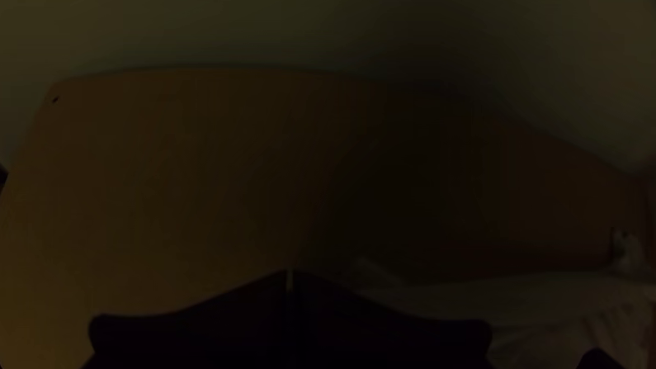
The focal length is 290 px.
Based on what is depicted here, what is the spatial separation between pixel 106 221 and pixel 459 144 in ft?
0.89

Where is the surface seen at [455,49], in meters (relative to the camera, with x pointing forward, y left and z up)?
(0.226, -0.122, 0.126)

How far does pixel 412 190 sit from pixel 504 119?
0.550 ft

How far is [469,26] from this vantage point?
201mm

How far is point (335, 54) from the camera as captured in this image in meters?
0.24

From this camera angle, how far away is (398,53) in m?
0.24

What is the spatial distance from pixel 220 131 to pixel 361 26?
5.61 inches

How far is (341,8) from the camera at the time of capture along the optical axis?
0.638ft

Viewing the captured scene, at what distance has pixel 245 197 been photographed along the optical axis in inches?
6.60

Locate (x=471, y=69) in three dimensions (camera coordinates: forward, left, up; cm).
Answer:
(24.8, -14.9, 11.7)

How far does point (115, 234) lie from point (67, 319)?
2.74 inches

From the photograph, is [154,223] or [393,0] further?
[393,0]

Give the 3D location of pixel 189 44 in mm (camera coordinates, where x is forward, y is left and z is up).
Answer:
(208, 117, 127)

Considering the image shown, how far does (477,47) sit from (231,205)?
0.25m

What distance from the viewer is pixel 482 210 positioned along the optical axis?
199 mm

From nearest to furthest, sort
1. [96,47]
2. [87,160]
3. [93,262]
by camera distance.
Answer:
1. [93,262]
2. [87,160]
3. [96,47]

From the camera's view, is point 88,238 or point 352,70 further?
point 352,70

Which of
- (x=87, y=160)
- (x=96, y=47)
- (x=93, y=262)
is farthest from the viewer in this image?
(x=96, y=47)

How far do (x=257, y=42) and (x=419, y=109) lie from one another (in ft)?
0.49

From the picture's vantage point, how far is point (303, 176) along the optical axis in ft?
0.60

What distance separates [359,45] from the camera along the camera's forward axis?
0.753 ft

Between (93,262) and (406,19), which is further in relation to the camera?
(406,19)

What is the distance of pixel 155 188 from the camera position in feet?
0.52
